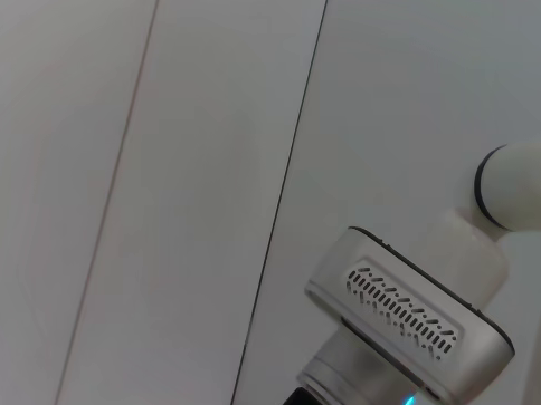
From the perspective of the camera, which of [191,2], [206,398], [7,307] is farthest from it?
[206,398]

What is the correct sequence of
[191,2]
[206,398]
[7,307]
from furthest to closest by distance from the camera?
1. [206,398]
2. [191,2]
3. [7,307]

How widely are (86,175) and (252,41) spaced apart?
30.1cm

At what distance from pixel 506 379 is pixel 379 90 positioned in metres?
0.412

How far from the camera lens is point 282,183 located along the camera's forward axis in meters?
0.949

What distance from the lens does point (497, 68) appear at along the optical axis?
2.975 ft

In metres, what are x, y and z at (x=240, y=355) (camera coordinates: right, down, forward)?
(-0.040, 0.209, 0.933)

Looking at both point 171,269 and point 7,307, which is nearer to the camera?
point 7,307

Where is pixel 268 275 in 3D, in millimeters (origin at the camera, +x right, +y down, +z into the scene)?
(-2, 101, 948)

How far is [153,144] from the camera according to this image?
2.244ft

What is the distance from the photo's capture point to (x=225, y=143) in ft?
2.633

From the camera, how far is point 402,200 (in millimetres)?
918

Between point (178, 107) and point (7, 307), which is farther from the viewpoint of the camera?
point (178, 107)

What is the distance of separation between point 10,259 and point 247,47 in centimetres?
39.0

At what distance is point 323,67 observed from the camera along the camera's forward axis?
953mm

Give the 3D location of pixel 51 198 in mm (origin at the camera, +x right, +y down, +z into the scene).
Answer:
(-186, -4, 578)

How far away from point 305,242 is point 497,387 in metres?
0.306

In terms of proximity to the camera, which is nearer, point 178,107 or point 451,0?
point 178,107

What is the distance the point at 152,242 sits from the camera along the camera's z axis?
27.99 inches

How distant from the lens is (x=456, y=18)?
36.28 inches

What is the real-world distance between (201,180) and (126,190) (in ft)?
0.419

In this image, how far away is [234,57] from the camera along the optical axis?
30.96 inches

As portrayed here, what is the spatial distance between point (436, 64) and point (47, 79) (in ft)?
1.822
